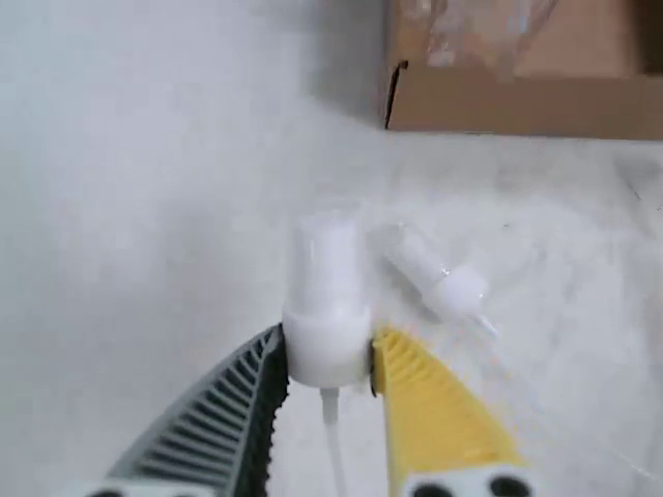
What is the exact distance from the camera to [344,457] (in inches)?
7.28

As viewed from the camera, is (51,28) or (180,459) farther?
(51,28)

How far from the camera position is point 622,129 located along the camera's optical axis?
212 millimetres

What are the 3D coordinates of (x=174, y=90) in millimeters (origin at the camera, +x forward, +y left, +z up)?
(220, 74, 75)

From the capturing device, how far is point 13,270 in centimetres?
19.8

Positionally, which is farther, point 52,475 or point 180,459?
point 52,475

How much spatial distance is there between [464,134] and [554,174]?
0.044 metres

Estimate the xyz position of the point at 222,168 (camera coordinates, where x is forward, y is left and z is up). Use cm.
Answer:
(21.1, 5.0, 3.7)

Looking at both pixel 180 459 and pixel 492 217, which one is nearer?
pixel 180 459

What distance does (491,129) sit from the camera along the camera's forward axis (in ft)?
0.710

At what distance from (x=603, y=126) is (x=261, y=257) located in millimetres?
163

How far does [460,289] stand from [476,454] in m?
0.121

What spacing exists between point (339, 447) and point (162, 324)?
88 mm

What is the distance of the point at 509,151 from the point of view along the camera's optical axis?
216 millimetres

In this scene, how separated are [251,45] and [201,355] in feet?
0.484

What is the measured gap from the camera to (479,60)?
7.13 inches

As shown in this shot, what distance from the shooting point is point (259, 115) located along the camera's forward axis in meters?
0.218

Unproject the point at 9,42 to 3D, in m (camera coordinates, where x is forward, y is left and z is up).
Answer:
(0.225, 0.156, 0.101)

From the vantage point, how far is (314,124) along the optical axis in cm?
21.7

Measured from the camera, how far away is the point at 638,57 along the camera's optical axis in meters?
0.228

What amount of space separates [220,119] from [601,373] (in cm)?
19.9
